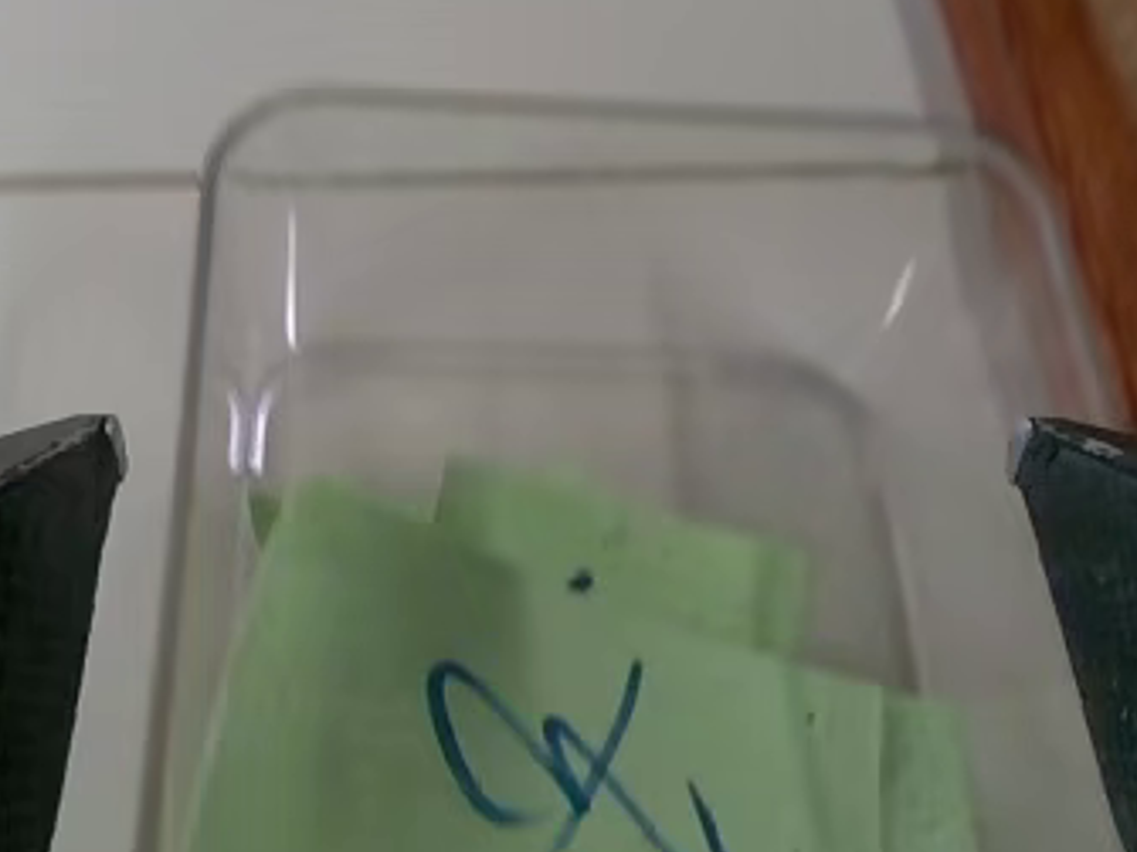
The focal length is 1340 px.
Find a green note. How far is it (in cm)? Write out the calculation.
Position in the image: (690, 578)
Opposite edges: (442, 496), (804, 611)
Apparent size = sqrt((804 - 442)^2 + (611 - 496)^2) = 380 px
Physical size: about 5.0 cm
Distance from the camera = focal length * physical size / apparent size = 1340 * 5.0 / 380 = 17.6 cm
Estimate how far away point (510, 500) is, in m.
0.18
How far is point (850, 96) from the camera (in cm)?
24.2
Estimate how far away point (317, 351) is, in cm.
20.5
